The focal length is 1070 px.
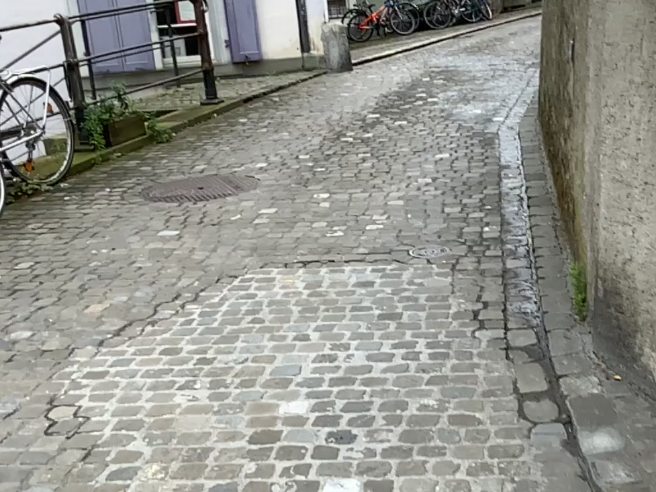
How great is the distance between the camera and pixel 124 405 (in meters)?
3.60

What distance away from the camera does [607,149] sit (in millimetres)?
3658

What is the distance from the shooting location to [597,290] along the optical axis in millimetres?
4060

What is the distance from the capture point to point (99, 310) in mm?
4649

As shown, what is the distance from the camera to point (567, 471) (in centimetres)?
287

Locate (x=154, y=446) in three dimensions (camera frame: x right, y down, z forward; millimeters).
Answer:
(-520, 606, 3280)

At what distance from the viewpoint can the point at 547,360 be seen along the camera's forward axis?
3603 millimetres

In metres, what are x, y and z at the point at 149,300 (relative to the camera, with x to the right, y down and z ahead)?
(-0.77, 0.24, 4.72)

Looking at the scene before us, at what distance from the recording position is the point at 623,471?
9.17ft

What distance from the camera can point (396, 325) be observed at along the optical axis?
4.12m

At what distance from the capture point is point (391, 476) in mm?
2949

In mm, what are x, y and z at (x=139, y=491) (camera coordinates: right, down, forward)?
(-518, 680, 3004)
